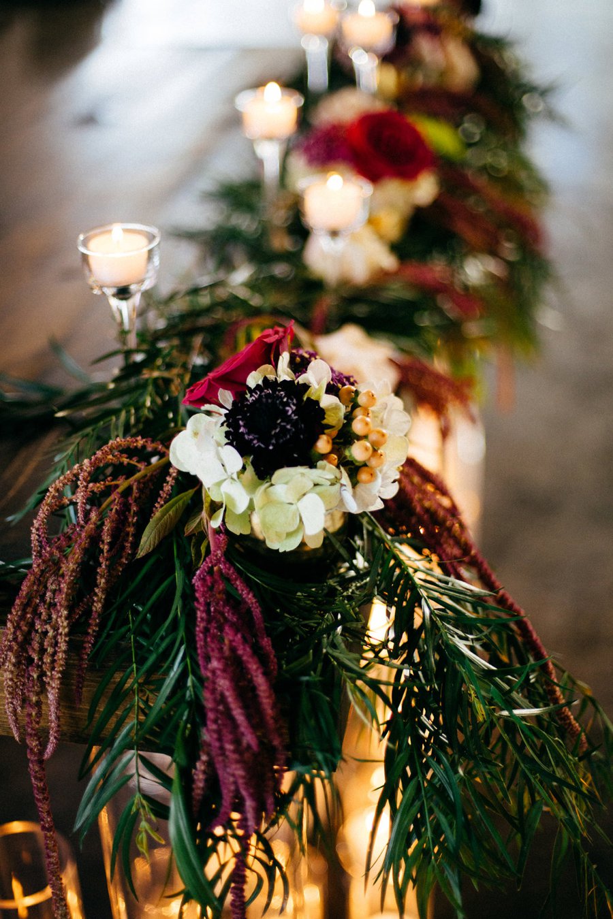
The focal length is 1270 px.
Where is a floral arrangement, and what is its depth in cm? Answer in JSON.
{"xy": [289, 442], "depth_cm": 89.6}
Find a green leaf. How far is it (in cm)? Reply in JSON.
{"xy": [189, 849], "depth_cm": 81.5}
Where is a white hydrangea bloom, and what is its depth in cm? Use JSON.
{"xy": [214, 469], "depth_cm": 90.4}
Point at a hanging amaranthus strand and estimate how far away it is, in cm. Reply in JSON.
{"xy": [458, 554], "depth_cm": 102.5}
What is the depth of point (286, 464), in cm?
89.9
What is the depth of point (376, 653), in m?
0.922
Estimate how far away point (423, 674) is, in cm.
92.3
